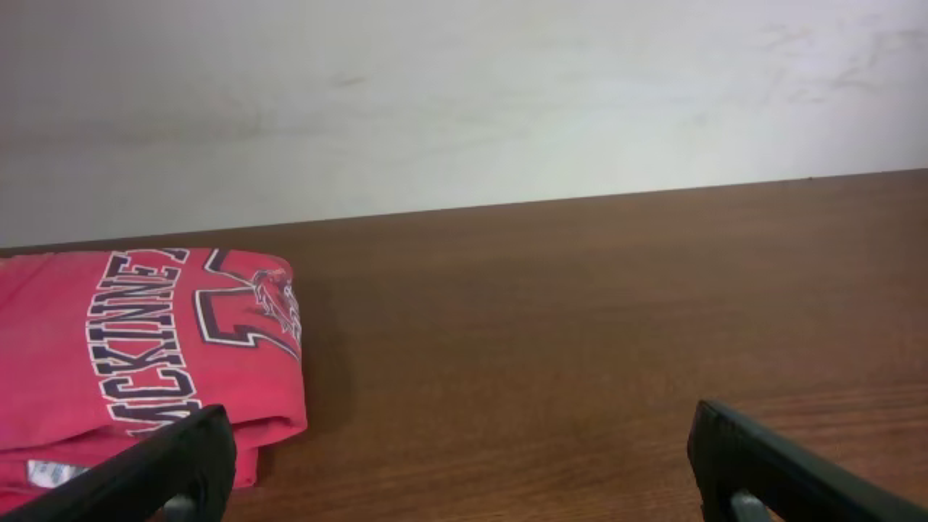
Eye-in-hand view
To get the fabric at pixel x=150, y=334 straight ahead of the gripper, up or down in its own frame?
down
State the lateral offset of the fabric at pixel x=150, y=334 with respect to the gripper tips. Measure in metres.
left 0.191 metres
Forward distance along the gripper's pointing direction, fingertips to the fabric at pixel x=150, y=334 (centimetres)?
16.3 centimetres
